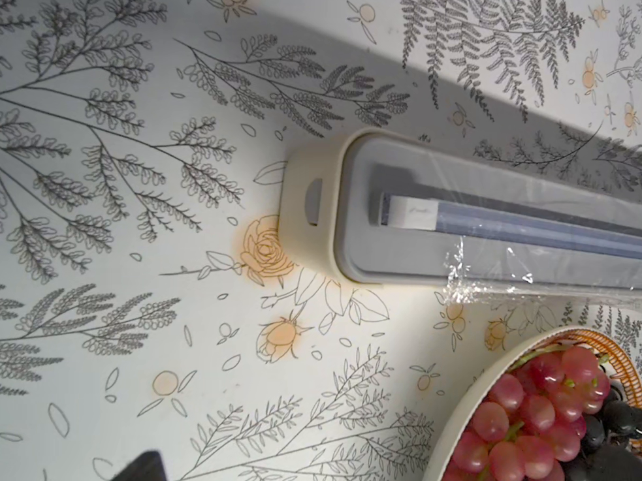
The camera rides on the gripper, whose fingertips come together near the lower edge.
Q1. side-to-side offset of the plastic wrap located at x=491, y=276 from fingertips
Use cm. Return JSON. Positive means left.
A1. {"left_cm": -4.6}

Q2. If the hand keeps moving straight where it points, how far until the fingertips are level with the plastic wrap located at x=491, y=276 (cm)? Return JSON.
A2. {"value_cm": 8.7}

